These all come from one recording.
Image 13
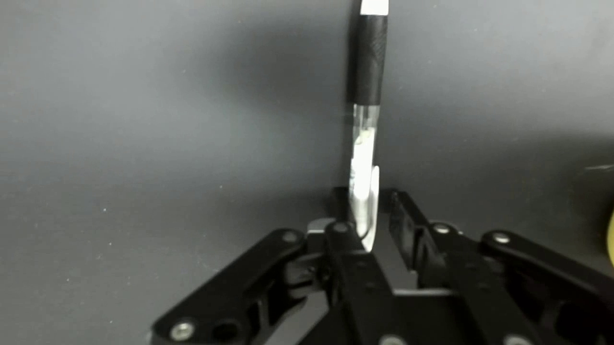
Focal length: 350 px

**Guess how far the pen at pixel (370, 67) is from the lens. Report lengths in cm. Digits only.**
13.9

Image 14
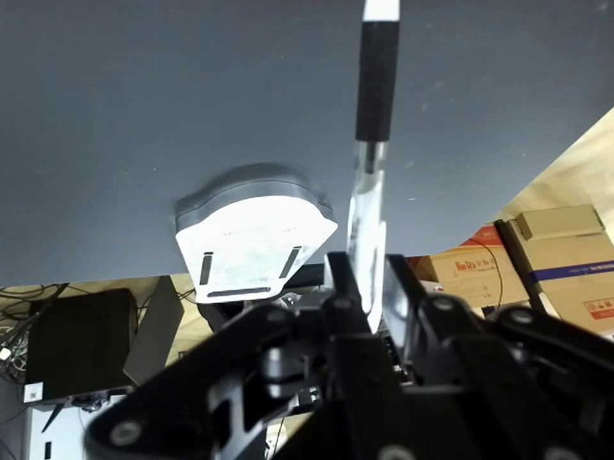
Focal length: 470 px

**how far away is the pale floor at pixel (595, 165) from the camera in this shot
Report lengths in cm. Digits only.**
235.8

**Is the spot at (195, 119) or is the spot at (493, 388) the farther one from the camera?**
spot at (195, 119)

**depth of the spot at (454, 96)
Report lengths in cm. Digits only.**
43.4

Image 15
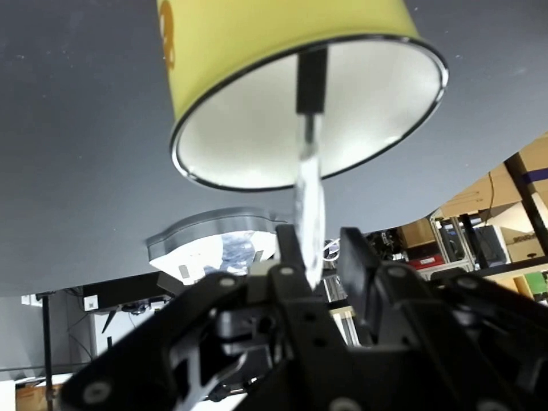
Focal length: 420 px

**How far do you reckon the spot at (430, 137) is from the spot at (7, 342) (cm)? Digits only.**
255.3

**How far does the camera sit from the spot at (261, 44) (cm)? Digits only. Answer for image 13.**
14.3

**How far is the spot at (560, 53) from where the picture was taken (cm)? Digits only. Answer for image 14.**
41.4

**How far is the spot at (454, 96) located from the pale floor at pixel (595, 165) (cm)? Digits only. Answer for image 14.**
230.9

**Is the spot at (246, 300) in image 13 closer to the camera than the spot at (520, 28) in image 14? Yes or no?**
yes

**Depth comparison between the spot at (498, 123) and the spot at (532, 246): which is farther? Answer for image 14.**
spot at (532, 246)

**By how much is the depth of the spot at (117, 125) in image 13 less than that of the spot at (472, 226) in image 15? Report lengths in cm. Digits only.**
308.2

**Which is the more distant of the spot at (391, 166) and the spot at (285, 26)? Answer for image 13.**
spot at (391, 166)

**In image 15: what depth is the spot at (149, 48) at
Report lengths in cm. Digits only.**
20.3

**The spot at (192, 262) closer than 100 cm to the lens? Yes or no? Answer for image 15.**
yes

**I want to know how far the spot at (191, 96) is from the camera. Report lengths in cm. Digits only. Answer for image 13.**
14.9

